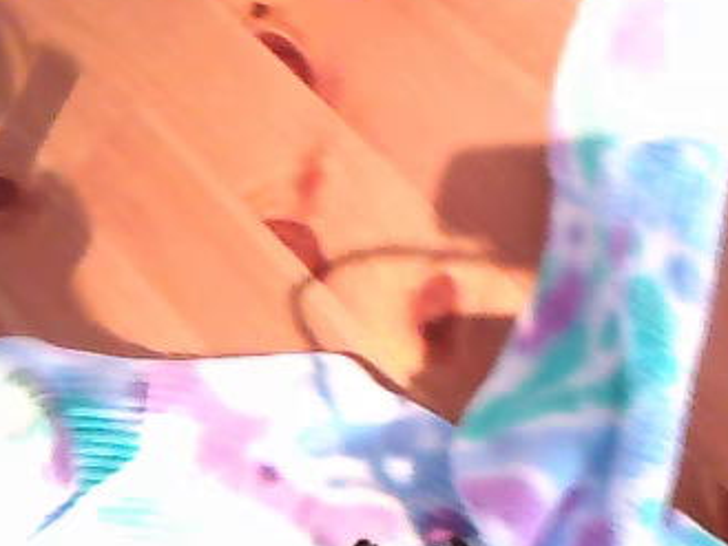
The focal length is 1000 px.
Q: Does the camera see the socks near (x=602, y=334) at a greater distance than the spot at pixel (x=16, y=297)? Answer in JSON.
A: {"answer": false}
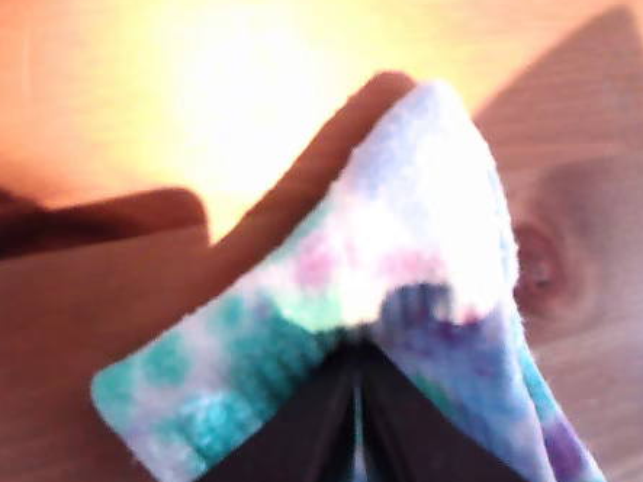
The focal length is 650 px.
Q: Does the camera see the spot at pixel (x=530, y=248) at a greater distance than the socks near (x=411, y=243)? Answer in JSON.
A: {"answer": true}
